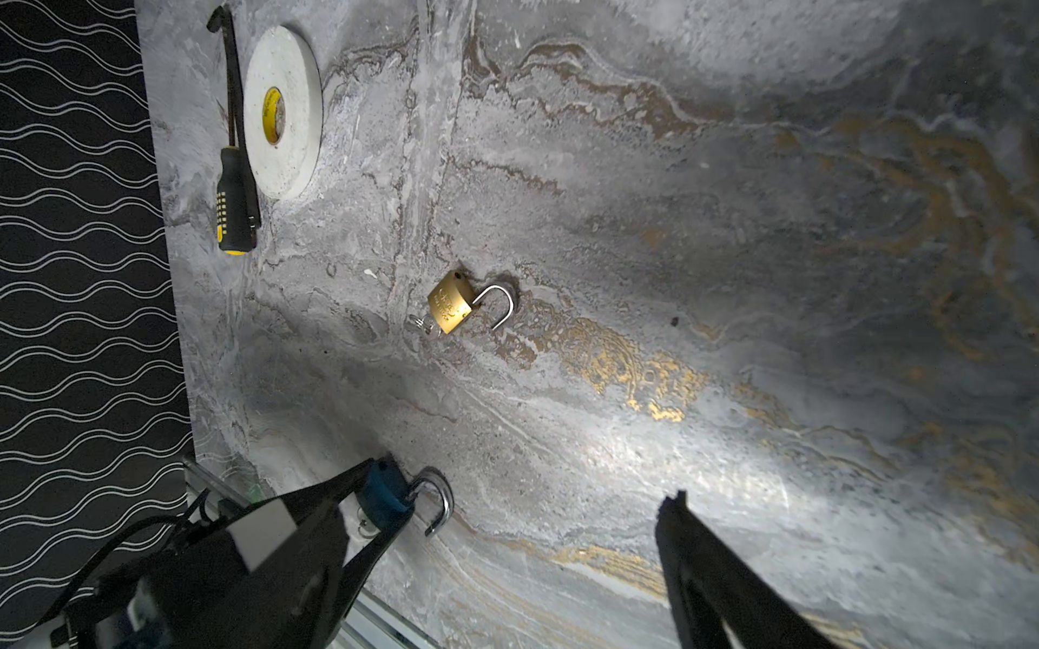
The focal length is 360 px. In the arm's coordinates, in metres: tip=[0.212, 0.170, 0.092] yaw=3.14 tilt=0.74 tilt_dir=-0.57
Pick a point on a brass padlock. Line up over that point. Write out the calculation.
Brass padlock: at (449, 301)
Where the gripper would land: (612, 422)
Offset right in the picture ≈ -0.085 m
Offset up in the picture ≈ 0.048 m
Picture right, in the arm's axes = (cos(yaw), sin(yaw)) = (cos(3.14), sin(3.14)) = (-1.000, 0.002)
Picture up, in the arm's axes = (-sin(yaw), cos(yaw)) = (-0.002, -1.000)
Move = offset right × picture right + offset up × picture up = -0.085 × (-1.000, 0.002) + 0.048 × (-0.002, -1.000) = (0.085, -0.048) m
Target = tip + move = (0.212, 0.170) + (0.085, -0.048) = (0.297, 0.122) m
Length of the move = √(0.085² + (-0.048)²) = 0.098 m
Lined up already (within 0.02 m)? 0.098 ≥ 0.02, so no
